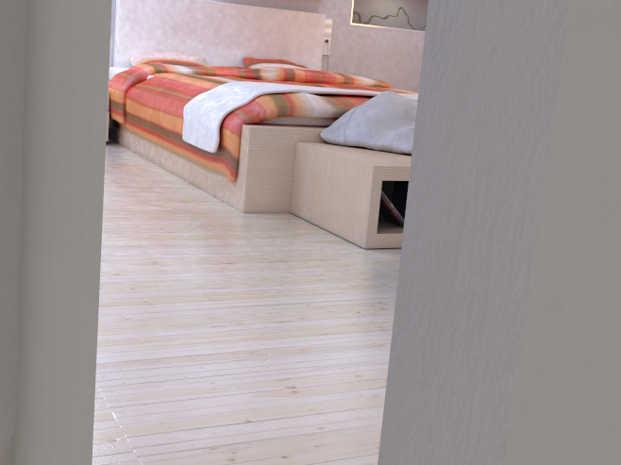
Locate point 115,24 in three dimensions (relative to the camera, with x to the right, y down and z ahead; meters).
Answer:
(-1.40, -1.49, 5.98)

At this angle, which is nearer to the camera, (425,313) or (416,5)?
(425,313)

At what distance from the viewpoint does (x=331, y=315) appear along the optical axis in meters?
2.21

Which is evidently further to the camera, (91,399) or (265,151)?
(265,151)

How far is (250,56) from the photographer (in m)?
6.41

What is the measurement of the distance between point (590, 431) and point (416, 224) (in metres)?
0.27

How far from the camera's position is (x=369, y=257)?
2.90 m

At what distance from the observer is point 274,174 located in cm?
349

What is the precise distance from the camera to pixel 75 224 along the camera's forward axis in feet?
2.69

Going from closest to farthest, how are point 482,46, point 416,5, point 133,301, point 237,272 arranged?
point 482,46, point 133,301, point 237,272, point 416,5

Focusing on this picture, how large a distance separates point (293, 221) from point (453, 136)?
255 cm

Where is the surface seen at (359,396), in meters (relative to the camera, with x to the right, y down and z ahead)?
(0.10, 0.33, 1.70)

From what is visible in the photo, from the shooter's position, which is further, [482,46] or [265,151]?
[265,151]

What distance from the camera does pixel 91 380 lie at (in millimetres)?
805

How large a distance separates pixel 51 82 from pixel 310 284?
1.62m

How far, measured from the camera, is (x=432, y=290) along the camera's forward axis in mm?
892

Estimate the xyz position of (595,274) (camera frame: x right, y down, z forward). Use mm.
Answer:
(268, 40, 788)

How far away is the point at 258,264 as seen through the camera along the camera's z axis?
266cm

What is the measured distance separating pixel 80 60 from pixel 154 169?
369 cm

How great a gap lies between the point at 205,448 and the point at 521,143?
88 cm

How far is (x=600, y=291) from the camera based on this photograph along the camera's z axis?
795mm

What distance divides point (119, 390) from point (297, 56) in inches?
207

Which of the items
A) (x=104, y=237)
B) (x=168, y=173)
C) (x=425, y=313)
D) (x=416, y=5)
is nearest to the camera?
(x=425, y=313)
